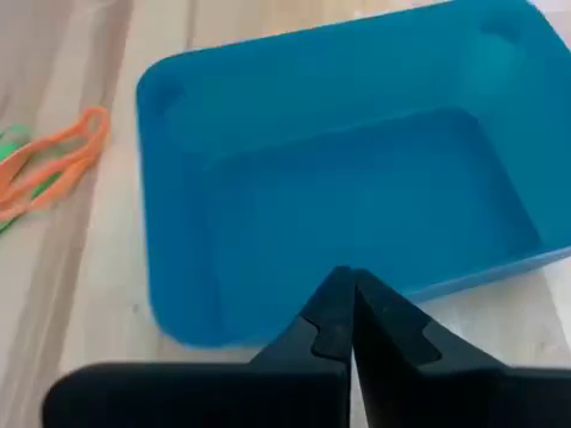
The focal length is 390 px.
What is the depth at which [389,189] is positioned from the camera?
210mm

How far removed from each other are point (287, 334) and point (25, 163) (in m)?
0.233

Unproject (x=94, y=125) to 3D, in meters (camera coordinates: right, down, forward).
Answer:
(-0.117, -0.055, 0.249)

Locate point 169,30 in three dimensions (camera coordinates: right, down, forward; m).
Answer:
(-0.082, -0.131, 0.282)

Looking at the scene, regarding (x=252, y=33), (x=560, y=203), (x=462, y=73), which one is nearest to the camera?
(x=560, y=203)

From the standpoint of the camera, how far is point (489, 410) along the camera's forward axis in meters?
0.037

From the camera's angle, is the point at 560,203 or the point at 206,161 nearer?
the point at 560,203

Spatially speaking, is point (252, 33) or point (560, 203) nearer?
point (560, 203)

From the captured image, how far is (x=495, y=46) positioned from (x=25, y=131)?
0.921 feet

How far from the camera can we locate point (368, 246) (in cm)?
19.7

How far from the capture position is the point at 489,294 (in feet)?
0.592

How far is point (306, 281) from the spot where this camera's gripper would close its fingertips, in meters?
0.086

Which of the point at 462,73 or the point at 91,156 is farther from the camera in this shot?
the point at 91,156

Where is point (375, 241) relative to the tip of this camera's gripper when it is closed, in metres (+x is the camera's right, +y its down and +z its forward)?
(0.027, -0.005, 0.090)

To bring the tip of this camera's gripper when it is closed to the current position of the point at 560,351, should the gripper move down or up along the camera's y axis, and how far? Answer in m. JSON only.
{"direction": "down", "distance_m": 0.044}

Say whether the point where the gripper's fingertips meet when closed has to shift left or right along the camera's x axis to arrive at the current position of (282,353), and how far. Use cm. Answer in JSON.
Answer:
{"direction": "left", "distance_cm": 2.0}

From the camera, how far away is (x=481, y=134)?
22.0 cm

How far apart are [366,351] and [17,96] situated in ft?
0.933

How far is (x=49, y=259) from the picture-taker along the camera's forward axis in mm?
211

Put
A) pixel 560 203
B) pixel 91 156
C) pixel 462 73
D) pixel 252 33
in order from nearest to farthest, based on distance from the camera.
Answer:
pixel 560 203 < pixel 462 73 < pixel 91 156 < pixel 252 33

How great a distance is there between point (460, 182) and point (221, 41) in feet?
0.611

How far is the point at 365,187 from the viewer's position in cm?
21.2

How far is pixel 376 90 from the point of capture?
21.7cm

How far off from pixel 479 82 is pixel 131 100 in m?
0.215

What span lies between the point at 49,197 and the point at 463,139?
0.239 meters

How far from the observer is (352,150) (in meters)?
0.223

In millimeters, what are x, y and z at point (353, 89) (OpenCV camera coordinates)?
(39, -70, 214)
